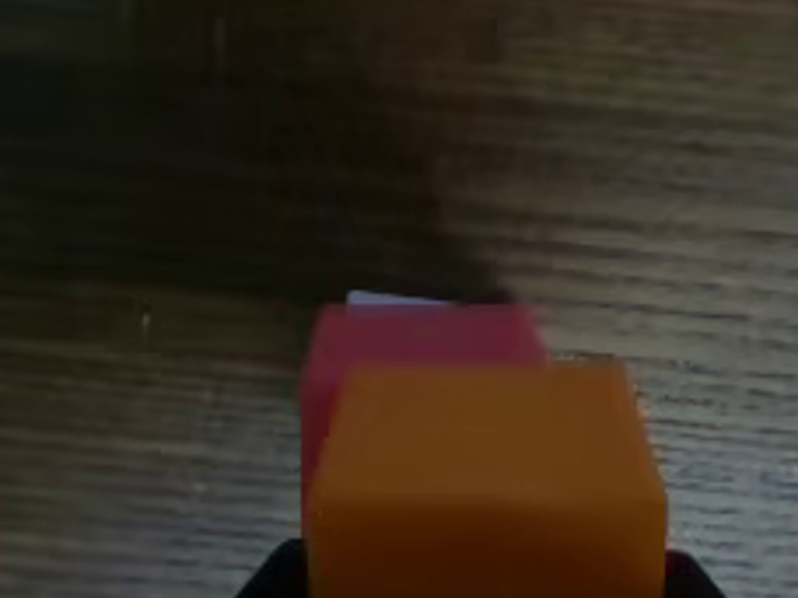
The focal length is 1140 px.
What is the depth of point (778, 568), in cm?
17.6
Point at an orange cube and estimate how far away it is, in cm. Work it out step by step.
Position in the image: (484, 536)
Edges: (313, 580), (663, 580)
Span in the image = 663 − 313 = 350 px
True span ≈ 2.6 cm
Distance = focal length × true span ÷ span in the image = 1140 × 2.6 ÷ 350 = 8.5 cm
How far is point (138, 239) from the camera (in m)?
0.162
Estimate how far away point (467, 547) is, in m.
0.083
